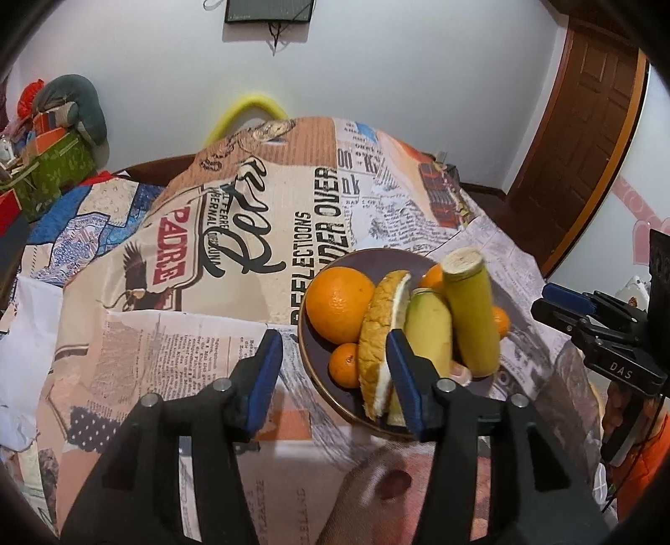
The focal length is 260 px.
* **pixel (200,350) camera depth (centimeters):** 17
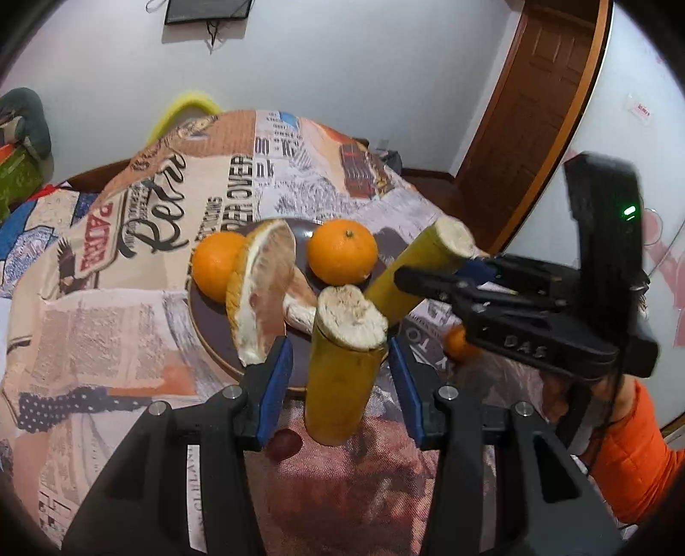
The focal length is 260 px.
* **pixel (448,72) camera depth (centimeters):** 137
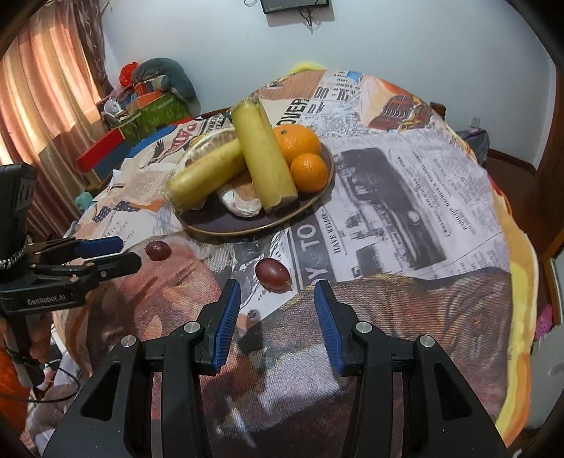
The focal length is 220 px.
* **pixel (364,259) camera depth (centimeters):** 16
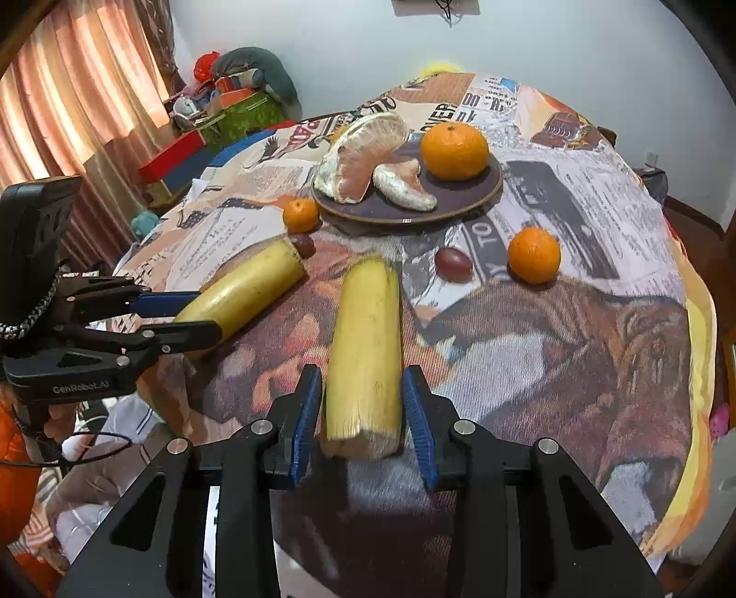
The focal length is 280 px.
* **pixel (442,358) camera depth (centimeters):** 14
